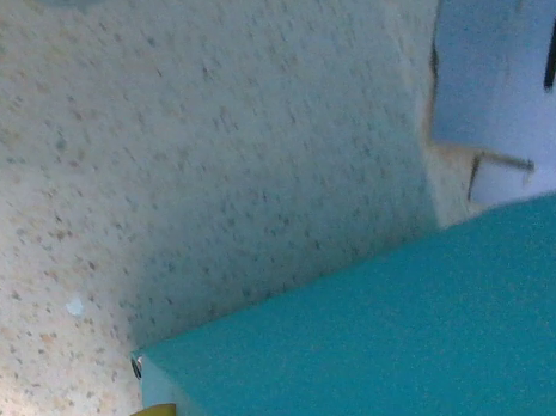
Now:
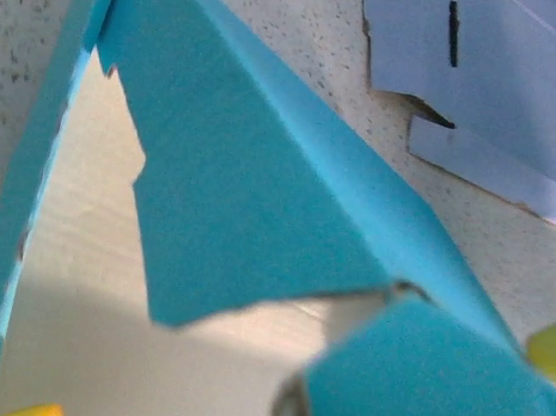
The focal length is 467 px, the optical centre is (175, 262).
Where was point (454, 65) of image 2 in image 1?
[549, 90]
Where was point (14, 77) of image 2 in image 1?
[61, 237]
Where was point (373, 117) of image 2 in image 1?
[429, 172]
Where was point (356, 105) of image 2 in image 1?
[410, 164]
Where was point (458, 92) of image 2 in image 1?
[547, 123]
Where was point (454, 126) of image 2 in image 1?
[533, 165]
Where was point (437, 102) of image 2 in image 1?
[511, 146]
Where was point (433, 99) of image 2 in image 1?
[506, 145]
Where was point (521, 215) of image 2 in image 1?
out of view
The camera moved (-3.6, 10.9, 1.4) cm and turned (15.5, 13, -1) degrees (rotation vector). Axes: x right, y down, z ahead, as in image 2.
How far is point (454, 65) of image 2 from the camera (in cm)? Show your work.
In image 1: (549, 90)
Lens distortion: small
Without the rotation = (549, 90) rotated by (-15.5, -13, 1) degrees = (387, 241)
Disparity in y = 241 - 65 = 176 px
Pixels from centre = 241 - 262 = -21 px
Depth = (focal length · move down - pixels from centre · move ahead) / disparity = (467 · 10.9 - (-21) · 1.4) / 176 = (5090.3 - (-29.4)) / 176 = 5119.7 / 176 = 29.1 cm
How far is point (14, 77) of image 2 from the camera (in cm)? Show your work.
In image 1: (61, 237)
Lens distortion: small
Without the rotation = (61, 237) rotated by (-15.5, -13, 1) degrees = (-66, 366)
Disparity in y = 366 - 77 = 289 px
Pixels from centre = 366 - 262 = 104 px
Depth = (focal length · move down - pixels from centre · move ahead) / disparity = (467 · 10.9 - 104 · 1.4) / 289 = (5090.3 - 145.6) / 289 = 4944.7 / 289 = 17.1 cm
